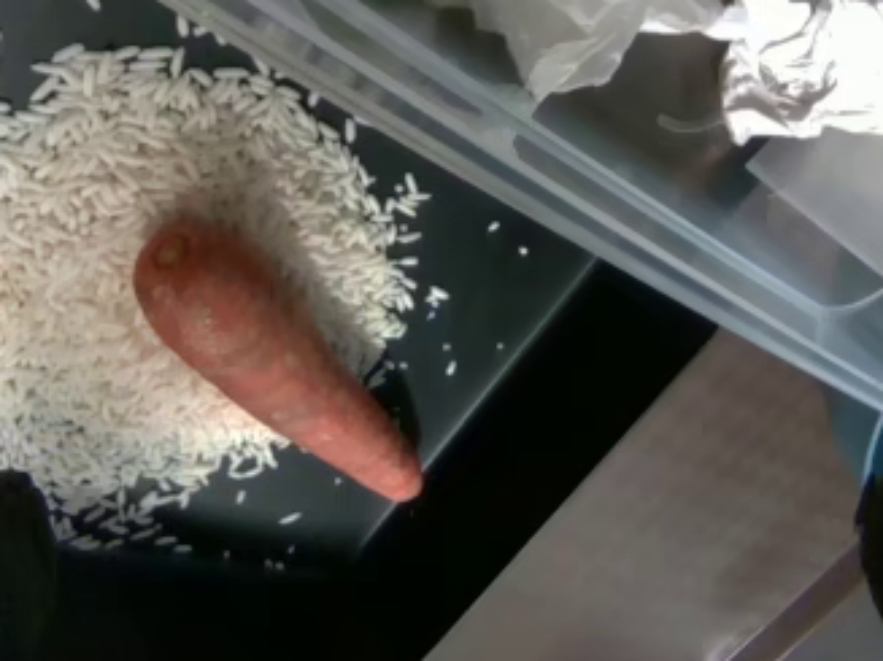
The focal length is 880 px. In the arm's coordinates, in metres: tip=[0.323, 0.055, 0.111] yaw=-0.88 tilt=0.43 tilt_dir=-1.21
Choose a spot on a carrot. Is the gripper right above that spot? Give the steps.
Carrot: pixel (276, 354)
Where the gripper would land: (224, 76)
Offset right in the picture ≈ -0.001 m
Offset up in the picture ≈ -0.053 m
Picture right, in the arm's axes = (cos(yaw), sin(yaw)) = (cos(-0.88), sin(-0.88)) = (0.637, -0.771)
Picture up, in the arm's axes = (-sin(yaw), cos(yaw)) = (0.771, 0.637)
Move = offset right · picture right + offset up · picture up = -0.001 · (0.637, -0.771) + (-0.053) · (0.771, 0.637) = (-0.041, -0.033) m
Target = tip + move = (0.323, 0.055) + (-0.041, -0.033) = (0.282, 0.022) m
Length of the move = √((-0.041)² + (-0.033)²) = 0.053 m
Lined up (within 0.02 m)? 0.053 ≥ 0.02, so no
